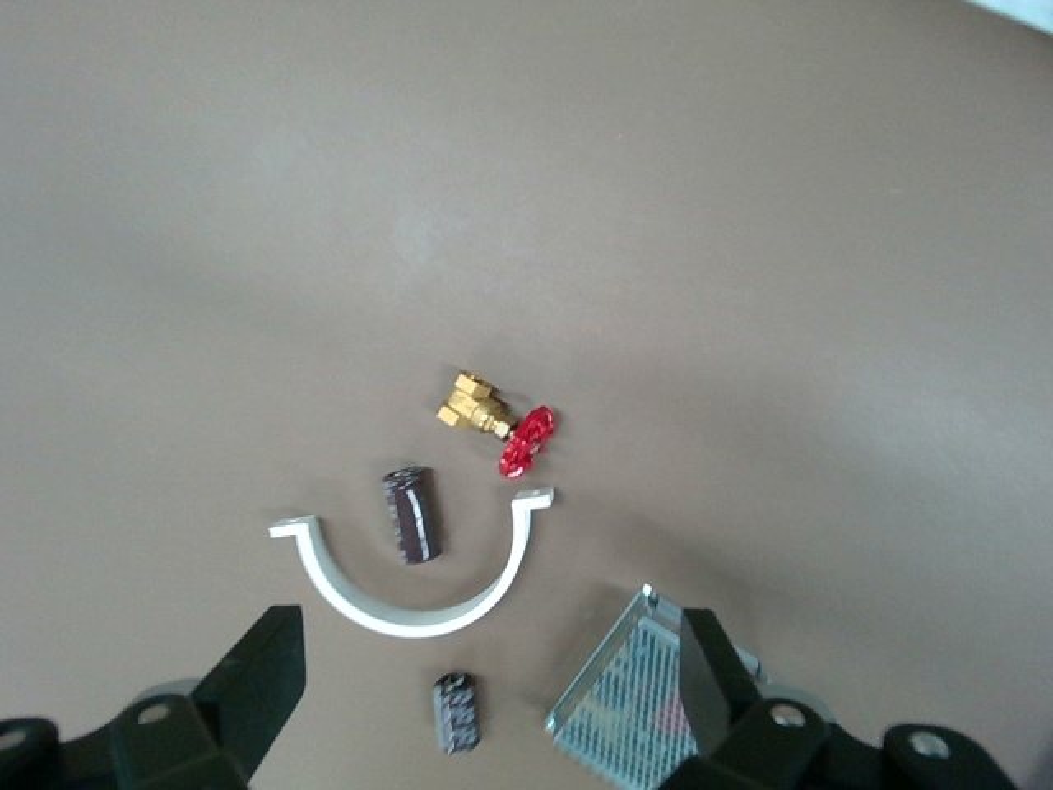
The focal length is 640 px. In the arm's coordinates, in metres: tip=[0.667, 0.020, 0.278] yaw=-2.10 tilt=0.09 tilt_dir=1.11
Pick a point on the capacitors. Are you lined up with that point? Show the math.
Capacitors: at (413, 517)
Spot straight below the gripper: (553, 453)
Offset right in the picture ≈ -0.094 m
Offset up in the picture ≈ -0.040 m
Picture right, in the arm's axes = (cos(yaw), sin(yaw)) = (cos(-2.10), sin(-2.10)) = (-0.505, -0.863)
Picture up, in the arm's axes = (-sin(yaw), cos(yaw)) = (0.863, -0.505)
Move = offset right × picture right + offset up × picture up = -0.094 × (-0.505, -0.863) + (-0.040) × (0.863, -0.505) = (0.013, 0.101) m
Goal = tip + move = (0.667, 0.020) + (0.013, 0.101) = (0.680, 0.121) m
Distance to move = √(0.013² + 0.101²) = 0.102 m
Lined up (within 0.02 m)? 0.102 ≥ 0.02, so no
